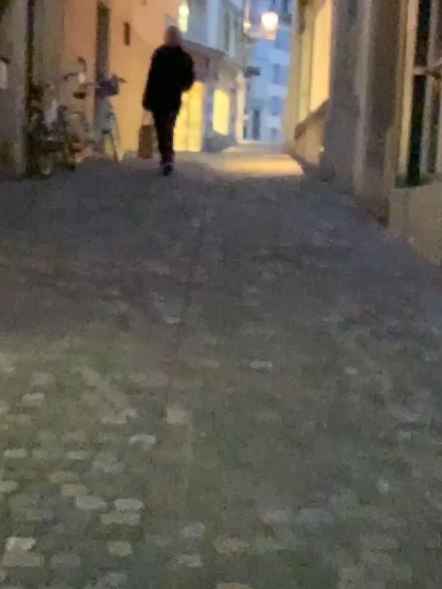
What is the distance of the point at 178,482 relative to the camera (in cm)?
353

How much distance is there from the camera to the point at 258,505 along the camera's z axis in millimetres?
3356

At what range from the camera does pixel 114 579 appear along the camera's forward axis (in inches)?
111

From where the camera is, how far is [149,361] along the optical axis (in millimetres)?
4900

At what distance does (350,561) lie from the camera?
296cm
